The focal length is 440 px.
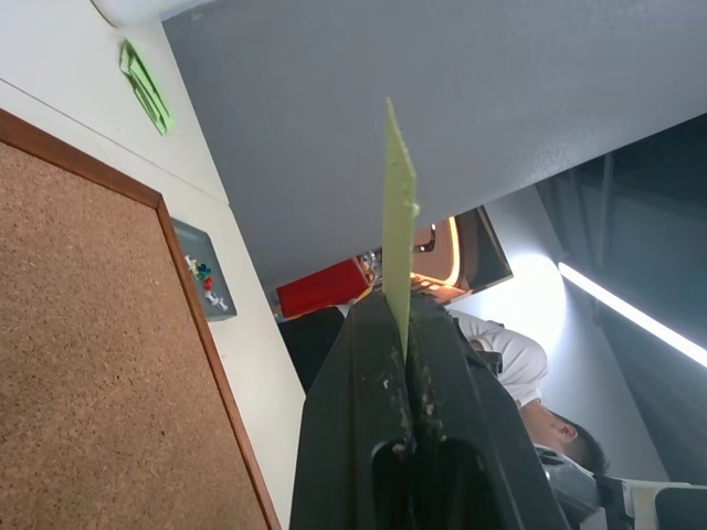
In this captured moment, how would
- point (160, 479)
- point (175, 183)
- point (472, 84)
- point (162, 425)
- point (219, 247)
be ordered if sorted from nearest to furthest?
1. point (160, 479)
2. point (162, 425)
3. point (175, 183)
4. point (219, 247)
5. point (472, 84)

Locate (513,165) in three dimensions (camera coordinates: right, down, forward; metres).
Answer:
(0.384, -0.253, 1.037)

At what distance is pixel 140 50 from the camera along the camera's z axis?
1.616 feet

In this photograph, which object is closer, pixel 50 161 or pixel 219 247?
pixel 50 161

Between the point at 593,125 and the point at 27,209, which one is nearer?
the point at 27,209

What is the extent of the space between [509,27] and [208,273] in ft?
2.556

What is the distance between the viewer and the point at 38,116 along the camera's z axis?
0.243 meters

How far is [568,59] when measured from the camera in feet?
2.943

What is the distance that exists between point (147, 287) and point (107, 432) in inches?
4.22

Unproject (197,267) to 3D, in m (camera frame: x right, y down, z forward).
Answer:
(-0.137, -0.002, 0.384)

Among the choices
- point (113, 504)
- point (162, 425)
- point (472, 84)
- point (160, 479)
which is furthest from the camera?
point (472, 84)

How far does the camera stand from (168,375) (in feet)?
0.839

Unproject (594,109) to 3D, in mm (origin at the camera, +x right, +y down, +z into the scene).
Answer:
(558, -371, 989)

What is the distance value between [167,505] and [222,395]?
0.365 ft

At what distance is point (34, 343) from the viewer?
168mm

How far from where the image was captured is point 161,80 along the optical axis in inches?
20.99

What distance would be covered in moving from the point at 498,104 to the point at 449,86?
0.418 feet

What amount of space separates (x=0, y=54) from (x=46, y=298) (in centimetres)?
15.2

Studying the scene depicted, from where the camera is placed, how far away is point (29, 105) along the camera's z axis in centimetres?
23.9

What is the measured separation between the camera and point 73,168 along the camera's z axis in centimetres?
24.0

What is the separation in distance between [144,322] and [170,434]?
2.57 inches

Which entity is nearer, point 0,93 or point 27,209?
point 27,209

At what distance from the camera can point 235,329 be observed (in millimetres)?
440
